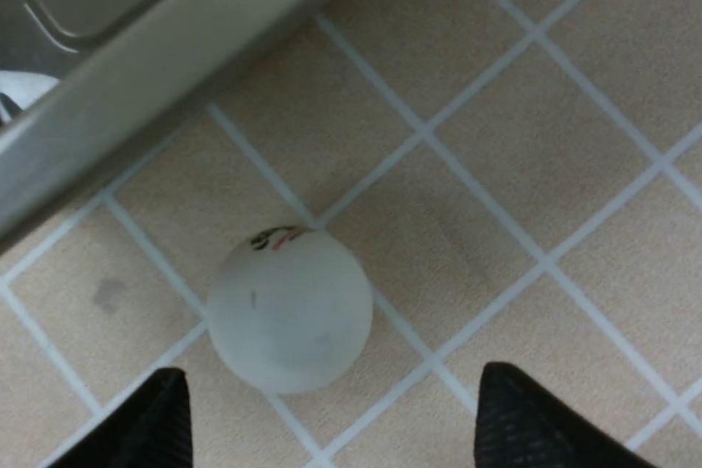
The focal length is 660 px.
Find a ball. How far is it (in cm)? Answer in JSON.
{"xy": [290, 296], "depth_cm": 14.6}
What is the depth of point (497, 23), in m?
0.183
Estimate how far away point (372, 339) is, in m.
0.180
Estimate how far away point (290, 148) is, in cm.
18.7
